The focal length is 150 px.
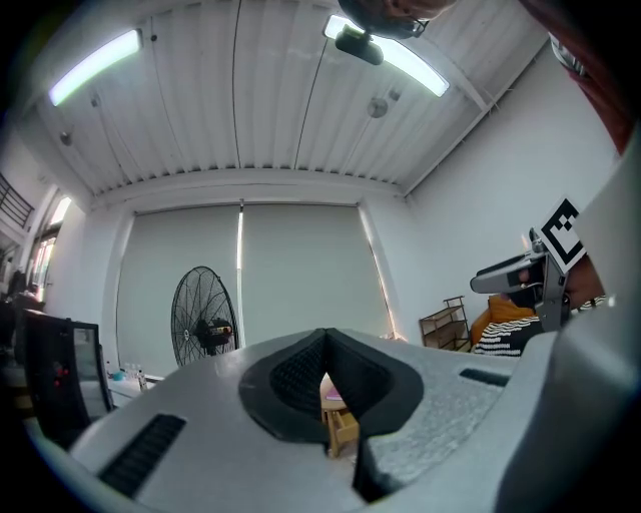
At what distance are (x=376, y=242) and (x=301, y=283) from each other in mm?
1262

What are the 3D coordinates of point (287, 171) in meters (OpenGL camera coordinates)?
(-0.537, 1.214, -2.049)

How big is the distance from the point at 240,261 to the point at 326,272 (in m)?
1.040

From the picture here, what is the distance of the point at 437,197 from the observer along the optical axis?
2.329 metres

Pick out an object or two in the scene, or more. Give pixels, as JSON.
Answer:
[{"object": "drawer", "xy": [341, 428]}]

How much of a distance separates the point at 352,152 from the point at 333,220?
1.072 m

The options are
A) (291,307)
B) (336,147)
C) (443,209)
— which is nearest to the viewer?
(291,307)

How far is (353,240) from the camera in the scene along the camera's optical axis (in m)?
2.254

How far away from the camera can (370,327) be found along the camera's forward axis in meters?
1.768

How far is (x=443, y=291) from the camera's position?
2.222 metres

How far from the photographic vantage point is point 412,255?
2.264m

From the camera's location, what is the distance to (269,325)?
4.772 ft

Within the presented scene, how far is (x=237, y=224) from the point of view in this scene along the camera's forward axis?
180.3cm

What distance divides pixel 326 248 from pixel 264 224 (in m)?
0.883

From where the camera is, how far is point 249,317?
1.425 m

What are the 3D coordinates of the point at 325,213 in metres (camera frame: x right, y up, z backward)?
(0.011, 0.623, -2.311)

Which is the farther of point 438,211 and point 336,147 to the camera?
point 438,211

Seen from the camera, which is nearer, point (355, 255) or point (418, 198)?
point (355, 255)
